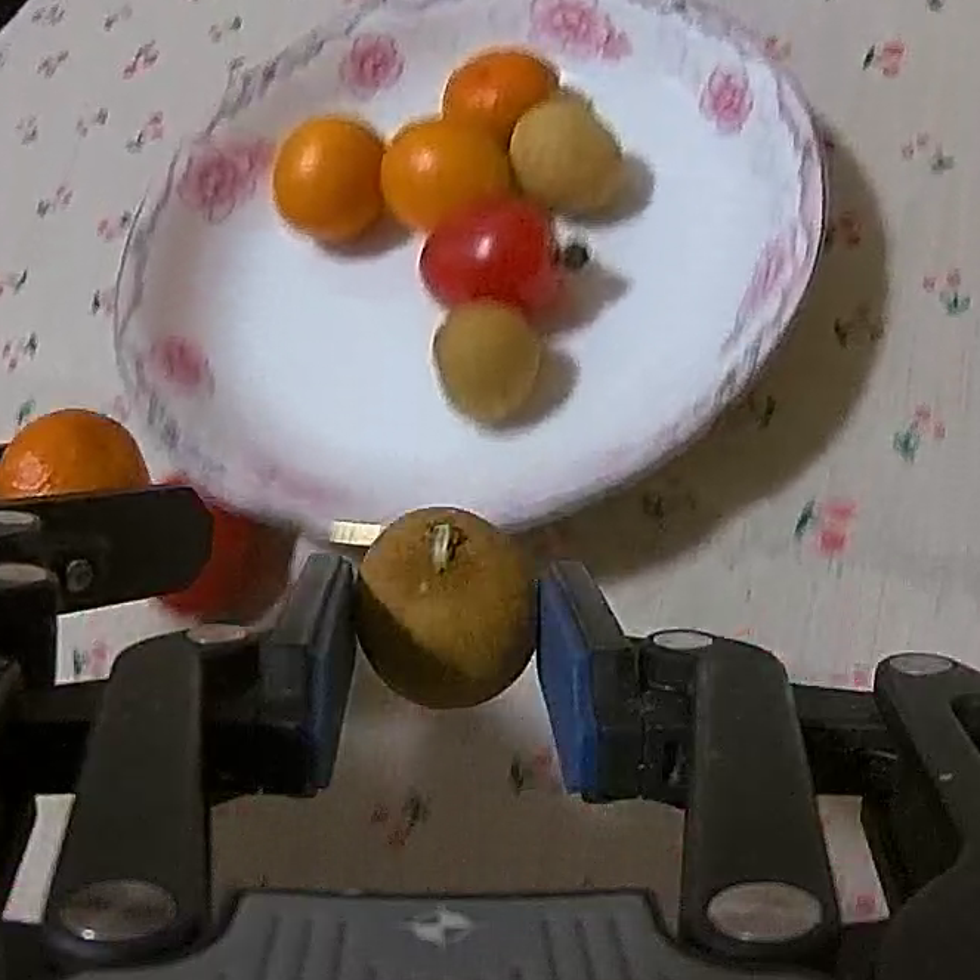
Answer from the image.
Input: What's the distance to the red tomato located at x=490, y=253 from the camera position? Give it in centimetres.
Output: 26.7 cm
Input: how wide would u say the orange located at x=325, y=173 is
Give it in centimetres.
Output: 3.1 cm
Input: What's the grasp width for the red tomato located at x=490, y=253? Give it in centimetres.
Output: 2.5 cm
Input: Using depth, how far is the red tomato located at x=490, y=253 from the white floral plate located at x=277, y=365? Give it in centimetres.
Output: 7.0 cm
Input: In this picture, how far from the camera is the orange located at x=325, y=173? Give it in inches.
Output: 11.9 in
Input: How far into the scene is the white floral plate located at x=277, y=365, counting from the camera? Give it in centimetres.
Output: 29.8 cm
